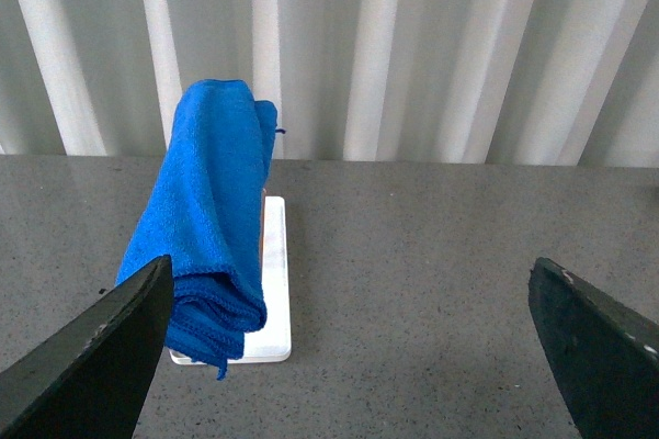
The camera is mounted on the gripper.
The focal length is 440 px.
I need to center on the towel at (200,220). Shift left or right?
left
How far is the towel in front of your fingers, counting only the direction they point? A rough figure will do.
about 15 cm
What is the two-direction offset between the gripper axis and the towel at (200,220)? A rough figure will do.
left: 8 cm; down: 9 cm
